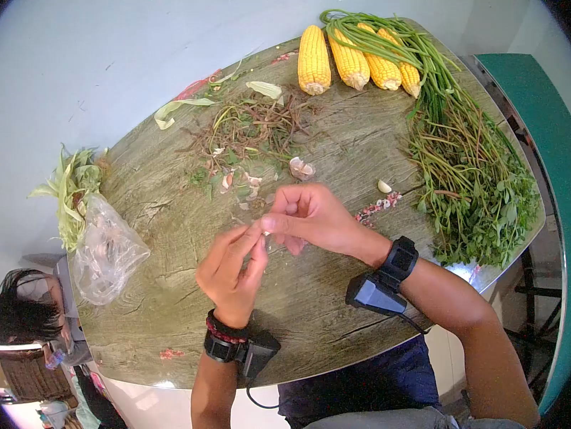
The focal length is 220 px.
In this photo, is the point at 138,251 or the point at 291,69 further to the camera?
the point at 291,69

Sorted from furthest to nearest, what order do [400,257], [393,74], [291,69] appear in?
[291,69]
[393,74]
[400,257]

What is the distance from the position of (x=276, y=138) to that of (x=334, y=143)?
90 millimetres

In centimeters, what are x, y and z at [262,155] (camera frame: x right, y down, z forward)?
(-3.4, -9.0, 32.7)

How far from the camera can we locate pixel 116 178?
404 millimetres

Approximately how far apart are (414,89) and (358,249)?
27.7 cm

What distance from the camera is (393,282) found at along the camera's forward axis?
0.737 feet

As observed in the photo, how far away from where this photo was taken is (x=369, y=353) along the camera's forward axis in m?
0.251

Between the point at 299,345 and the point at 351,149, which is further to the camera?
the point at 351,149

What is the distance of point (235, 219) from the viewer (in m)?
0.324

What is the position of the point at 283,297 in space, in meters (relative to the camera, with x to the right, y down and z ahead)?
(-0.001, 0.114, 0.290)

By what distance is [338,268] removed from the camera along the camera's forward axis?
0.931 ft

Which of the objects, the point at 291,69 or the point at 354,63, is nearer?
the point at 354,63

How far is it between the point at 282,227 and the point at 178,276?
22.0 cm

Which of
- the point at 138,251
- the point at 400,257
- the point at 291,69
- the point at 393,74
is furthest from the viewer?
the point at 291,69

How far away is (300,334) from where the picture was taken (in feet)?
0.908

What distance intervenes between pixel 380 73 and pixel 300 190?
0.236m

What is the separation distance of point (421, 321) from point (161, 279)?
421mm

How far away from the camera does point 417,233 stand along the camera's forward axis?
0.266m

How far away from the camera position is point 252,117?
328 millimetres

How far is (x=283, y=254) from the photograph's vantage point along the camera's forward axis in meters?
0.302

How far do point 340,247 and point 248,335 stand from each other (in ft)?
0.530

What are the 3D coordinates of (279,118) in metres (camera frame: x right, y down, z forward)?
(-0.008, -0.148, 0.318)
